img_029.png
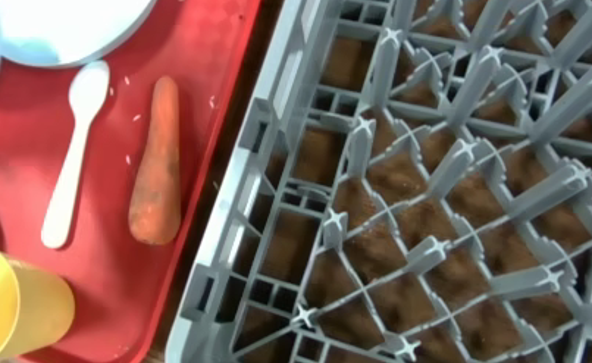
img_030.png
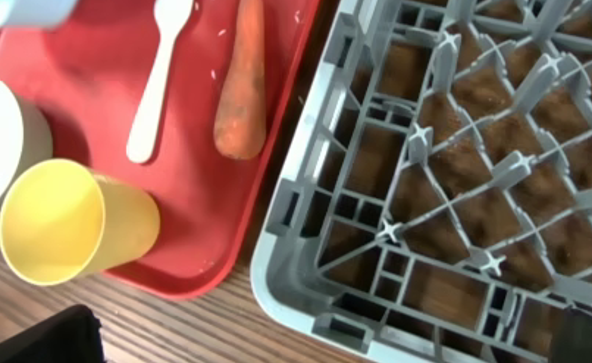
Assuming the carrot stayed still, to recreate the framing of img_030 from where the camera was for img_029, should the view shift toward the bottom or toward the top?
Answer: Toward the bottom
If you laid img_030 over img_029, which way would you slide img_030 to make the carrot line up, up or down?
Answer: Down
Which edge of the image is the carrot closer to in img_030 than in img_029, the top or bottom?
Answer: Top
